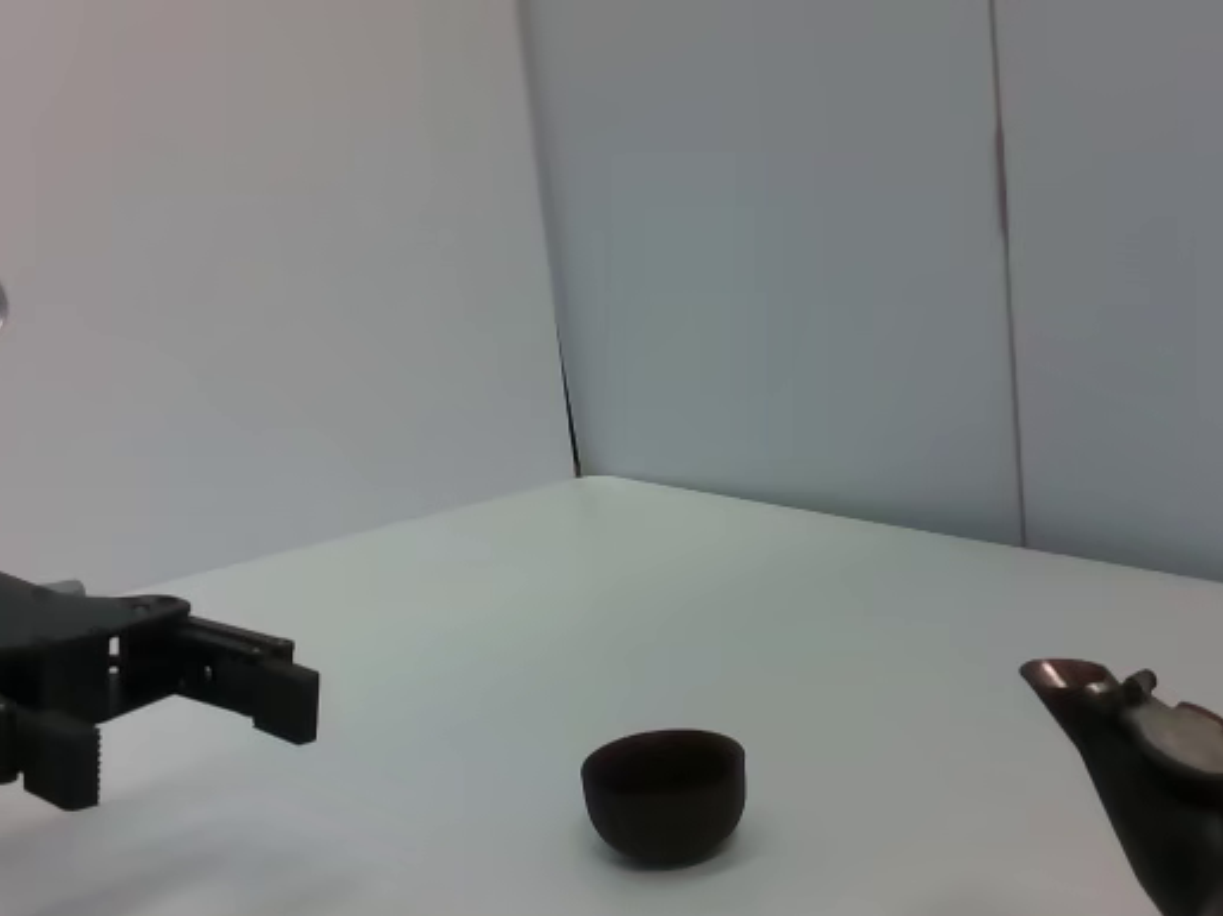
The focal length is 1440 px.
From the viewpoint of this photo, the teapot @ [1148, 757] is 28.1 centimetres away.
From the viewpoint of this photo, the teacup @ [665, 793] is 46.4 centimetres away.
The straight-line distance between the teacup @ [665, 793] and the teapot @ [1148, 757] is 20.4 centimetres.
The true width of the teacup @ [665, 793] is 4.9 centimetres.
